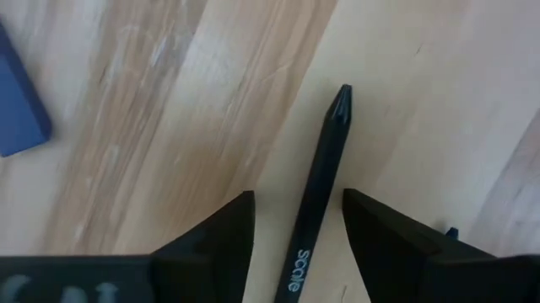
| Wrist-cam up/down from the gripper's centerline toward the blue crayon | up |
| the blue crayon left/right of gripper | left |
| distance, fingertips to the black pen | 1 cm |
